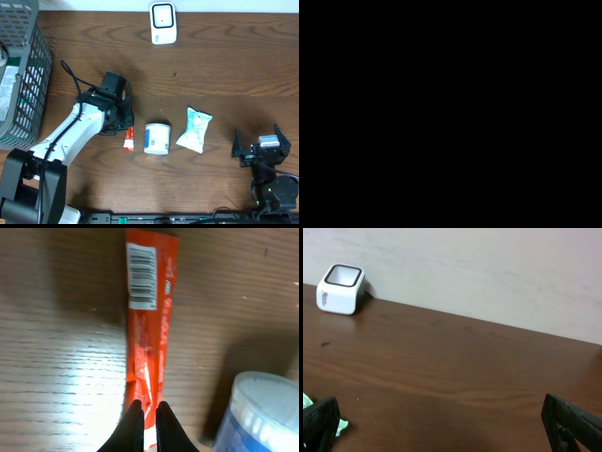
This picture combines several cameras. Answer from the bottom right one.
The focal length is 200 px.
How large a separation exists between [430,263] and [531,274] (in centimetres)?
28.0

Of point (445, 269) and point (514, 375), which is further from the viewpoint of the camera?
point (445, 269)

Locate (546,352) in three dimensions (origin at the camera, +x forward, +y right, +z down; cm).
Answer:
(55.0, 24.5, 3.3)

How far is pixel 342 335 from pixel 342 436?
23.0 cm

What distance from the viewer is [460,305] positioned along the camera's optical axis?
610mm

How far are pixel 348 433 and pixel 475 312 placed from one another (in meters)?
0.48

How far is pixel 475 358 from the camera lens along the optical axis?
17.48 inches

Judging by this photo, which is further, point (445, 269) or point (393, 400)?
point (445, 269)

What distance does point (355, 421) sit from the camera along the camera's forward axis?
9.83 inches

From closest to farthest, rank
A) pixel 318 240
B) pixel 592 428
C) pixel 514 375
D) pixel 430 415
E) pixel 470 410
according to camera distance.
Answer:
pixel 592 428
pixel 430 415
pixel 470 410
pixel 514 375
pixel 318 240

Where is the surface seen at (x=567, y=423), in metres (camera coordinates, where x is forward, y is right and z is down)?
(0.080, 0.044, 0.032)

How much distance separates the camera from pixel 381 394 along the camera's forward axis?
298 mm

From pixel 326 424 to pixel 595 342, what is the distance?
2.599ft

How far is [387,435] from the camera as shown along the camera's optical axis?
0.25 metres

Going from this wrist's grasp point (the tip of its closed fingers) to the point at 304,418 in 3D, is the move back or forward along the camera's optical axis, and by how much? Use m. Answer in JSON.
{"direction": "back", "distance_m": 0.027}

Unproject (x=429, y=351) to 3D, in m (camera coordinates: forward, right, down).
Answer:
(0.422, -0.050, 0.024)

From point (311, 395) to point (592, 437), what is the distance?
313mm

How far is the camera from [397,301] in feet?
1.97

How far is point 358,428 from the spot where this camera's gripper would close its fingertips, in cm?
20.1

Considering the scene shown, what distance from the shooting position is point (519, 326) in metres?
0.65

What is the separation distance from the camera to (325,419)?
79 mm

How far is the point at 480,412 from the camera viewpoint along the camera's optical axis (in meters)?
0.32

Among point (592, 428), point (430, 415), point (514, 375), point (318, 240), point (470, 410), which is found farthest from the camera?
point (318, 240)

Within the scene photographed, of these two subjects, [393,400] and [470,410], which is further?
[470,410]

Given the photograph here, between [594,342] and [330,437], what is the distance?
791 mm

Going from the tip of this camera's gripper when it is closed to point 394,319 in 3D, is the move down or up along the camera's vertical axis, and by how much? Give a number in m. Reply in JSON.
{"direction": "up", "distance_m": 0.088}

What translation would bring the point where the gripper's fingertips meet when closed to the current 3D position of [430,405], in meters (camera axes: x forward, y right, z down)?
(0.210, -0.026, 0.064)
